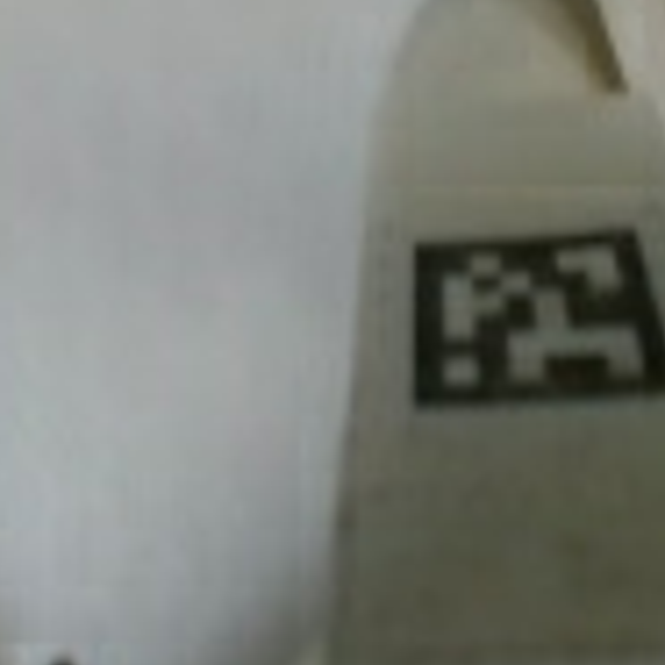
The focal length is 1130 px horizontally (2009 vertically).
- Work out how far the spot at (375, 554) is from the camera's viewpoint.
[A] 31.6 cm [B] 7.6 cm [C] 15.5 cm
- [B]
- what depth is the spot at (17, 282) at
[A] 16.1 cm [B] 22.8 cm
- [A]
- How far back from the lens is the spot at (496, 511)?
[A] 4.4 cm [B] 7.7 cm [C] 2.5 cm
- [B]
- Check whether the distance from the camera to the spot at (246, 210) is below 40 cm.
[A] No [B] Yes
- [B]
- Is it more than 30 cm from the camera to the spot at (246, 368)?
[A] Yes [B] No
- [B]
